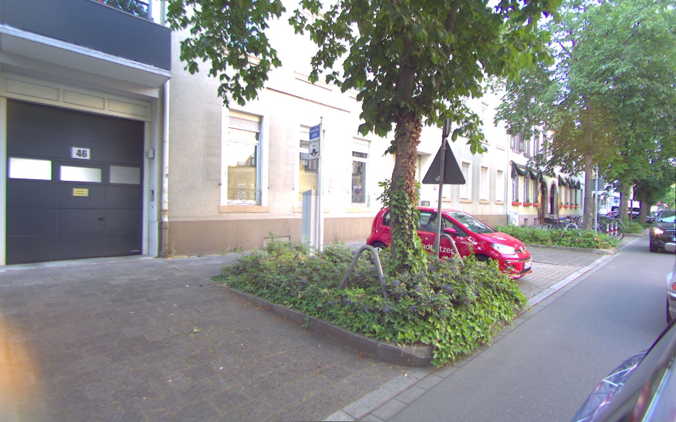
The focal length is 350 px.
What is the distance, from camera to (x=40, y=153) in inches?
274

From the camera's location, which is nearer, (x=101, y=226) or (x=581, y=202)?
(x=101, y=226)

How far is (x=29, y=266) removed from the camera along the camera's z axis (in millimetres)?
6325

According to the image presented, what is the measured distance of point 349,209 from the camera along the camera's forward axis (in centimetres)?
1235

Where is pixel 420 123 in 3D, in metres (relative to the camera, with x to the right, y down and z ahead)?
(1.13, -1.04, 4.52)

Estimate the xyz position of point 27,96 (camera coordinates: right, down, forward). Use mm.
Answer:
(-5834, -2019, 6661)

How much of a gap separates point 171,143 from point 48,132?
7.37 ft

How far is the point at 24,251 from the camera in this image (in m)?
6.79

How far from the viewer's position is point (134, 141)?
811 centimetres

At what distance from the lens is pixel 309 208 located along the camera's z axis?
25.0 ft

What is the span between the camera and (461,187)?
724 inches

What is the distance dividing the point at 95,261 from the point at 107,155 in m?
2.26

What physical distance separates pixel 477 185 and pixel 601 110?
6.71 metres

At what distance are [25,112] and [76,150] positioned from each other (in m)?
1.01

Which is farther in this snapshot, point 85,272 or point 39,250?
point 39,250

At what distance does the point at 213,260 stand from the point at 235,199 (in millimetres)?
2187

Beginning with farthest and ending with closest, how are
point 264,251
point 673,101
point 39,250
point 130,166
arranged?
point 673,101 > point 130,166 > point 39,250 > point 264,251

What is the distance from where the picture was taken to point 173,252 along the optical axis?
802 centimetres

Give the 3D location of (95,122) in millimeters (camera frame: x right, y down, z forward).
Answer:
(-5148, -1759, 7564)

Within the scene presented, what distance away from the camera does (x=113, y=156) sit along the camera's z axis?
7.82m

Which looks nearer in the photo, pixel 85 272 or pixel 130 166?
pixel 85 272

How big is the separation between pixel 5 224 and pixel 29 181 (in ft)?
2.82

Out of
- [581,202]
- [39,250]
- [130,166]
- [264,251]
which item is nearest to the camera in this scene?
[264,251]
